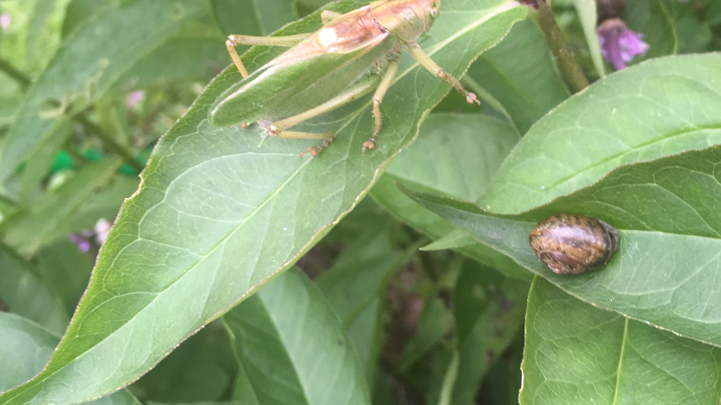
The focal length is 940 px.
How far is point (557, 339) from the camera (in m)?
0.147
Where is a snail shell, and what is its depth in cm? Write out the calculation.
Location: (574, 242)
Opposite edges: (530, 241), (616, 245)
Span in pixels = √((616 − 530)² + (245 − 241)²) = 86 px
Actual span ≈ 1.3 cm
Depth = focal length × actual span / span in pixels = 940 × 1.3 / 86 = 14.2 cm
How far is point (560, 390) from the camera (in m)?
0.142
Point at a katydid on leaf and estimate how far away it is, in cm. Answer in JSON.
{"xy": [333, 65], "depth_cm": 18.8}
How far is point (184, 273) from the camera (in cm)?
14.5
